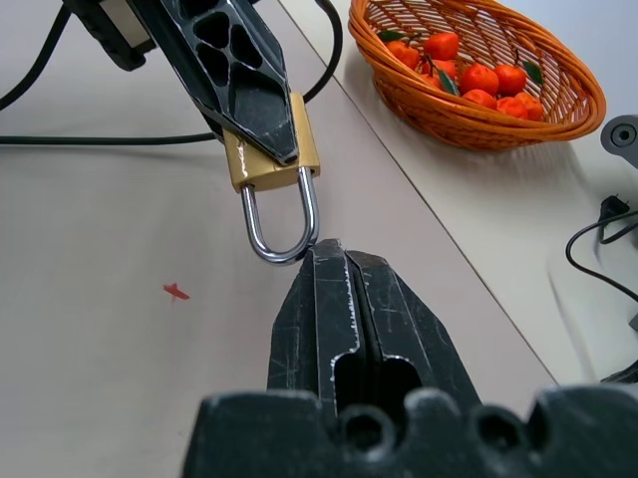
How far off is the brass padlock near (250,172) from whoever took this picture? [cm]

10.2

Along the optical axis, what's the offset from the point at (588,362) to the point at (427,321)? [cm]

-21.6

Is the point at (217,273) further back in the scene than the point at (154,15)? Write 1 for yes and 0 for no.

1

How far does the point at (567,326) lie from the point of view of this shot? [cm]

30.2

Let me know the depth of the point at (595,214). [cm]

40.9

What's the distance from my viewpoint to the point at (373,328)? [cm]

6.6

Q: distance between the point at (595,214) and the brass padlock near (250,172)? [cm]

43.6

